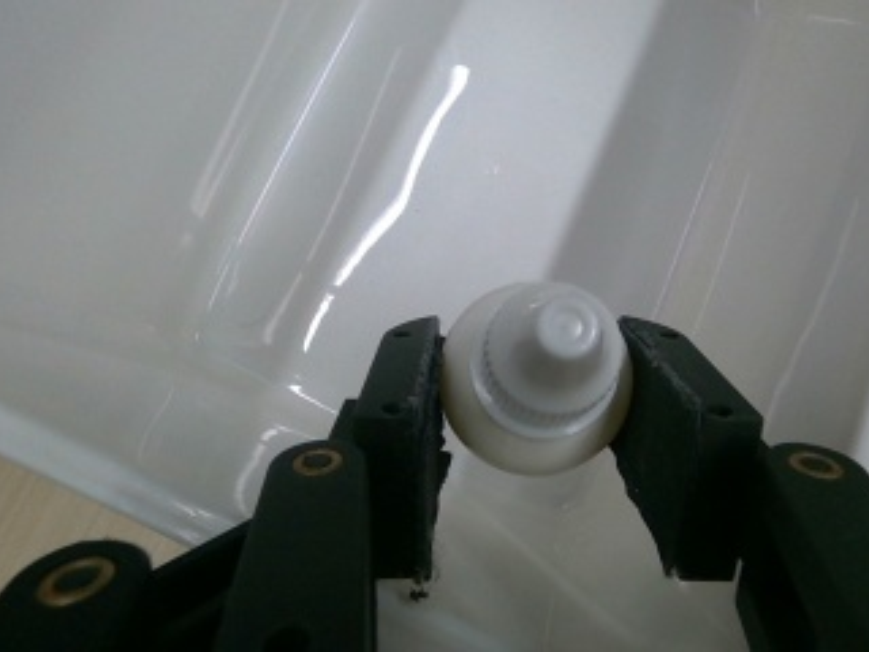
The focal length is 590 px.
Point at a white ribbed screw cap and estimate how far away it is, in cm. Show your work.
Pixel: (536, 395)
Edges: (488, 331), (612, 393)
Apparent span = sqrt((612 - 488)^2 + (393 - 331)^2) = 139 px
Real span: about 2.1 cm
Distance = focal length * real span / apparent span = 590 * 2.1 / 139 = 8.9 cm
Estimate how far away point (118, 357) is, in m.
0.213
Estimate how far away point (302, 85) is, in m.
0.227
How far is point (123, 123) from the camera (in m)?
0.224
